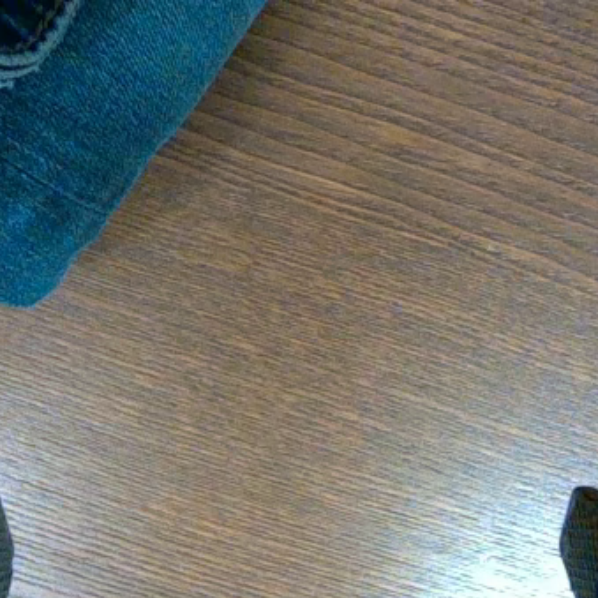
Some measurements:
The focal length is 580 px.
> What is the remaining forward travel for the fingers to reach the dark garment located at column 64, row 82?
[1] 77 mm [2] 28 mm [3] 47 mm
3
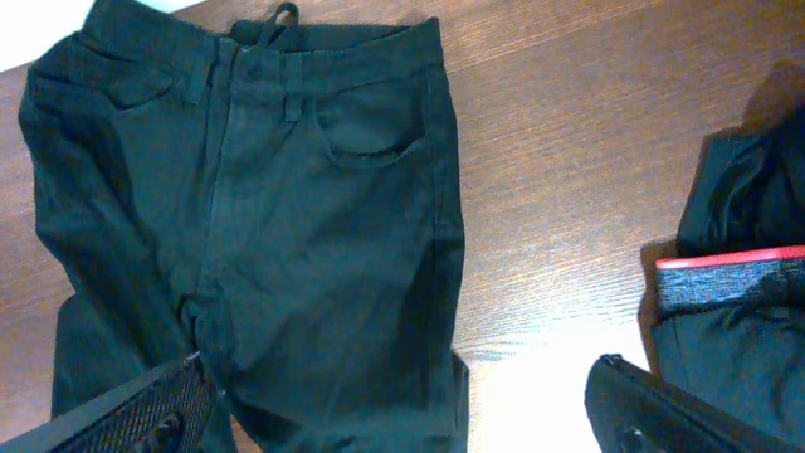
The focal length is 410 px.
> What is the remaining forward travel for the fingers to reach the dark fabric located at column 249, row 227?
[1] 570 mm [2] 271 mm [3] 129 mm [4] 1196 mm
2
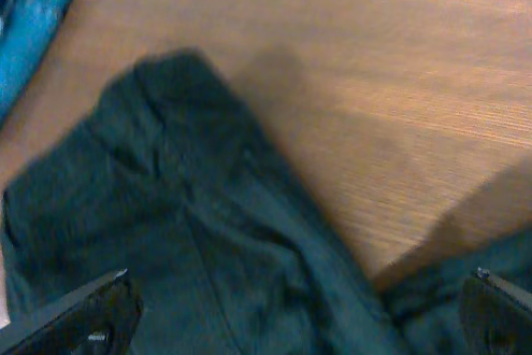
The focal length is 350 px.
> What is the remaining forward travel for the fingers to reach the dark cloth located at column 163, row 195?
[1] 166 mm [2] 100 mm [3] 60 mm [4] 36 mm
1
